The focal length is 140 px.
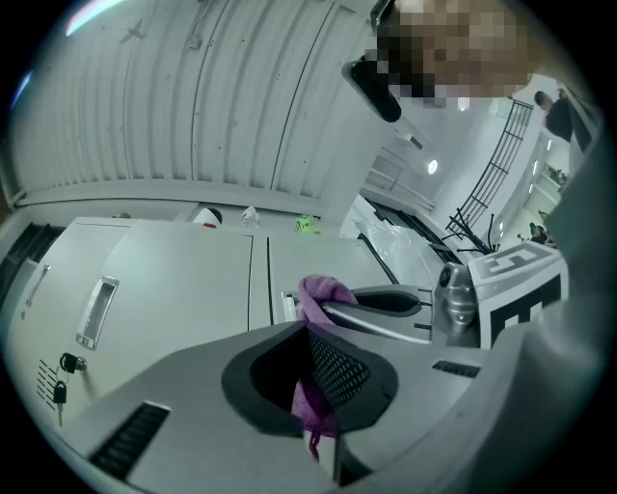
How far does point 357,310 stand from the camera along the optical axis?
4.64 inches

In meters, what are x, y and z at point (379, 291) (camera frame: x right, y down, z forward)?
(0.072, 0.046, 0.139)

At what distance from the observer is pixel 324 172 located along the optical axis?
4.144ft

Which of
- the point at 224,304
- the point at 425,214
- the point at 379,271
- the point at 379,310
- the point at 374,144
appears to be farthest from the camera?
the point at 425,214

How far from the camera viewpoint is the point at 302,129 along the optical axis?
0.970 metres

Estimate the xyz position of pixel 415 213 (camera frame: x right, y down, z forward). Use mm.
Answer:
(4072, -1298, 4771)

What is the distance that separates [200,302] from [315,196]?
4.636 ft

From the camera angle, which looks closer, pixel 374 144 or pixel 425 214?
pixel 374 144

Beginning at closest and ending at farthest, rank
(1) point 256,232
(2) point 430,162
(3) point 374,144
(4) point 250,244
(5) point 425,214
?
(4) point 250,244 < (1) point 256,232 < (3) point 374,144 < (2) point 430,162 < (5) point 425,214

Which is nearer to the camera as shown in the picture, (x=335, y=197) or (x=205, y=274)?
(x=205, y=274)

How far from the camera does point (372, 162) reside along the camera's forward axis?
102.4 cm

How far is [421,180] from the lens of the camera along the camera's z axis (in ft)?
13.872

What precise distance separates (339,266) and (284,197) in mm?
1091

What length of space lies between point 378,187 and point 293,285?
4718 mm

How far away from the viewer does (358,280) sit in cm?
29.5

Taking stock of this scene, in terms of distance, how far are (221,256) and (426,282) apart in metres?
0.537

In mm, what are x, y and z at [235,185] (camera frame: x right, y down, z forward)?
(-635, -534, 1123)

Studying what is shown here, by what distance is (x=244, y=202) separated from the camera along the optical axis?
1.092m

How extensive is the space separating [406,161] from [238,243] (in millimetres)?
5413

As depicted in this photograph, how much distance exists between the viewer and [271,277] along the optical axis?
0.769ft

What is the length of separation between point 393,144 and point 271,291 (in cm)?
498.2

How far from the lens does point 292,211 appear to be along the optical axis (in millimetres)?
1269

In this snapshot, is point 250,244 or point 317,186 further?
point 317,186
